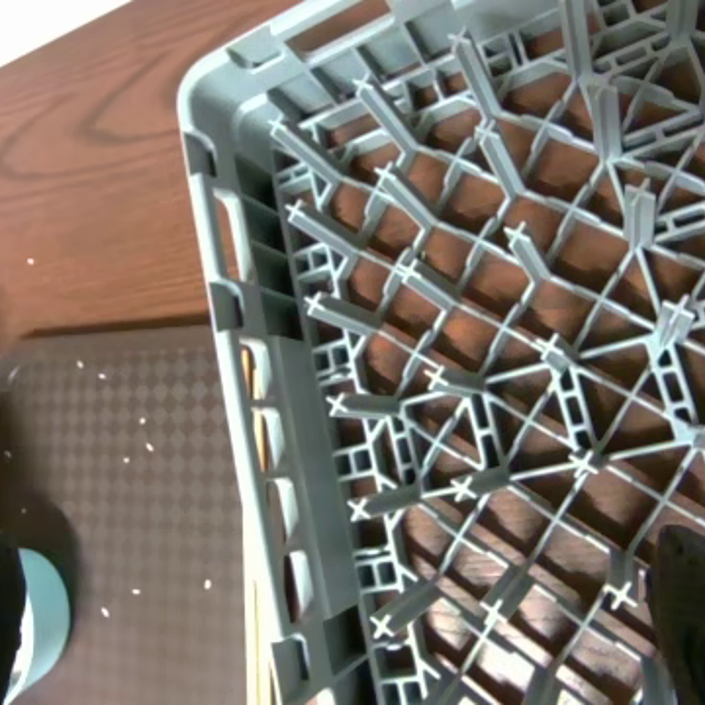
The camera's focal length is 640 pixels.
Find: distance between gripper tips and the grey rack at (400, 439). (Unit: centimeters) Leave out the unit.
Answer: 28.9
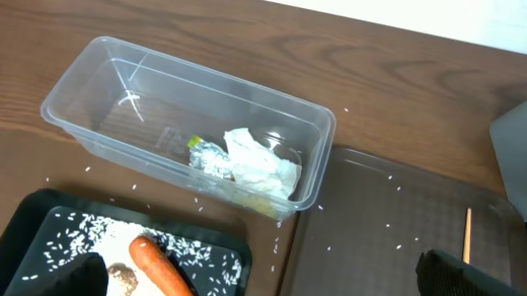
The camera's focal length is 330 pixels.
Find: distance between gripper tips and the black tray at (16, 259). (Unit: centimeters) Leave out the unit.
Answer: 40.4
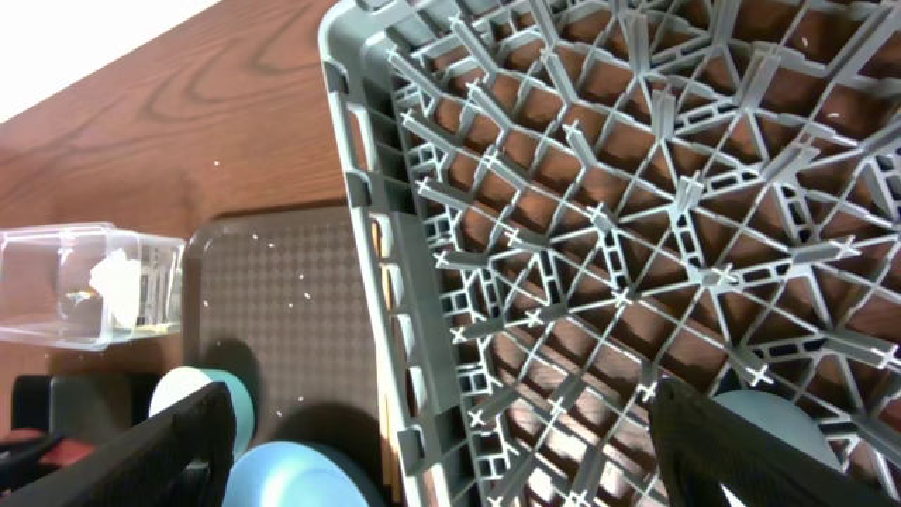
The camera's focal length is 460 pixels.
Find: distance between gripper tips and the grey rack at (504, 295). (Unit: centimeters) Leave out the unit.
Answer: 28.3
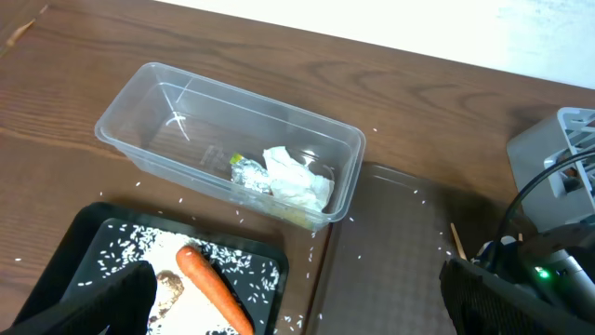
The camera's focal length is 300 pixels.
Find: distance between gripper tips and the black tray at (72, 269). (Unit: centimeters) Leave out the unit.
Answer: 40.5
